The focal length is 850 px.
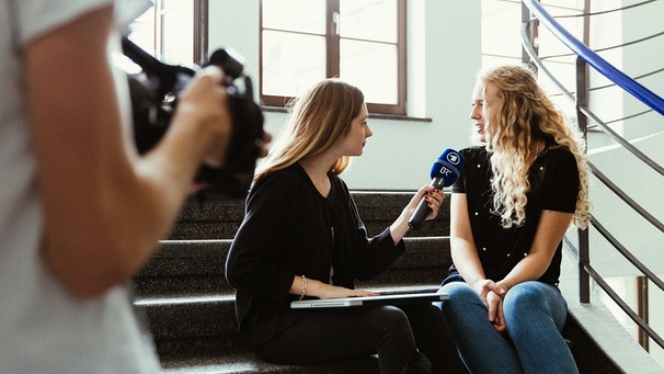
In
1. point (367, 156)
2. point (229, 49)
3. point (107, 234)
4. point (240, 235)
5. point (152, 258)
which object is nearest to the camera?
point (107, 234)

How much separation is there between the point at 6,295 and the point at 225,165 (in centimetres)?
16

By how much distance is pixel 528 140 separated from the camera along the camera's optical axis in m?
2.76

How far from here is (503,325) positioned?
2.58 m

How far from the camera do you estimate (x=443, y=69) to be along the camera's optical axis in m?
5.80

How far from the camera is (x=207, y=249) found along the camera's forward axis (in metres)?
2.94

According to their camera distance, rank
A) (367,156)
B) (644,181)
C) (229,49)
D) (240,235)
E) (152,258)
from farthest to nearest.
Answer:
(367,156) → (644,181) → (152,258) → (240,235) → (229,49)

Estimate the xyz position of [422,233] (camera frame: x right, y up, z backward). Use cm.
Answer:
(38, -20, -362)

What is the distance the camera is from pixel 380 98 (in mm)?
5797

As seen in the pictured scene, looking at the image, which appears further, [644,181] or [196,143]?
[644,181]

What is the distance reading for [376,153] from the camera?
5.54 meters

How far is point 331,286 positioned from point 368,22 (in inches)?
144

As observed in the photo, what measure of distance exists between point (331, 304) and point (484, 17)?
4427mm

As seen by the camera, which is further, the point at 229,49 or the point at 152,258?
the point at 152,258

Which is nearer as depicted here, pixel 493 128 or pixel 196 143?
pixel 196 143

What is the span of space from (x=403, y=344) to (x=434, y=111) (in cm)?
362

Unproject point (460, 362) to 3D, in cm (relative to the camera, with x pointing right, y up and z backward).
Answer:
(37, -51, -245)

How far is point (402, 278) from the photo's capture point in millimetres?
3342

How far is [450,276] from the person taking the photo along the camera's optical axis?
112 inches

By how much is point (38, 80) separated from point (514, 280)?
2.29 m

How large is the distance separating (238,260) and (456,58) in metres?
3.80

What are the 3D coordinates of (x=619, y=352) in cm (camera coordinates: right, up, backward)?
(90, -52, -267)

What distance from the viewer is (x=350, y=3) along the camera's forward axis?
226 inches
